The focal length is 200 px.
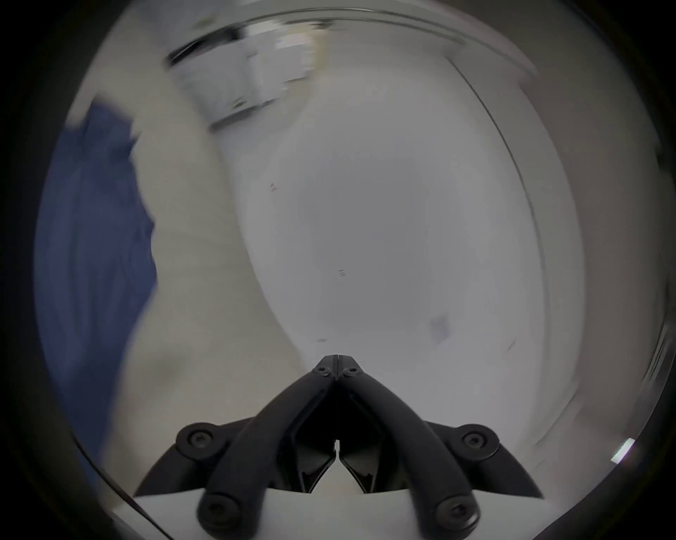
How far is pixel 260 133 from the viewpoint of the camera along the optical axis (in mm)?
1081

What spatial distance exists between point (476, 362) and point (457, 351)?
316mm

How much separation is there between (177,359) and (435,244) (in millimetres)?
1426

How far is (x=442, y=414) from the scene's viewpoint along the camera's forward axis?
134.0 centimetres

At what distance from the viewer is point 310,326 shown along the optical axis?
46.30 inches

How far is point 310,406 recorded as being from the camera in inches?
2.56

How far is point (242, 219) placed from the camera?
1098 mm

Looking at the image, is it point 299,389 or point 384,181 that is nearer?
point 299,389

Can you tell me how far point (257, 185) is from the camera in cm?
110.1

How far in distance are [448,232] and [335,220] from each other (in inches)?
31.80

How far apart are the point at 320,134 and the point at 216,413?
147.8 cm

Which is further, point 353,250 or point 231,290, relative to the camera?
point 353,250

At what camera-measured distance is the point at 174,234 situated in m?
0.390

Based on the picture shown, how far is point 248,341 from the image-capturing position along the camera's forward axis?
0.602 metres

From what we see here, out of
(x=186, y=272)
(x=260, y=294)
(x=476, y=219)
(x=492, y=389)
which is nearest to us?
(x=186, y=272)

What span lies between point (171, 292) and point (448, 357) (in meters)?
1.679

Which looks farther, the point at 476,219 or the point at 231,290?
the point at 476,219

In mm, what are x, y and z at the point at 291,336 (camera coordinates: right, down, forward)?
(-290, 407, 1164)

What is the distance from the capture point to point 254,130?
1.073 metres

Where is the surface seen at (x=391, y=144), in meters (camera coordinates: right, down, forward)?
(0.375, -0.892, 1.194)

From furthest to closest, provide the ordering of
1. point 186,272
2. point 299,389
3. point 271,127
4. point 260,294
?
point 271,127, point 260,294, point 186,272, point 299,389

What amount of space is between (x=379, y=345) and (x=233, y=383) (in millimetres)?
1009

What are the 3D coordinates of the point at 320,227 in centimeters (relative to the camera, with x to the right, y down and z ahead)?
(-10.6, -25.3, 116.3)
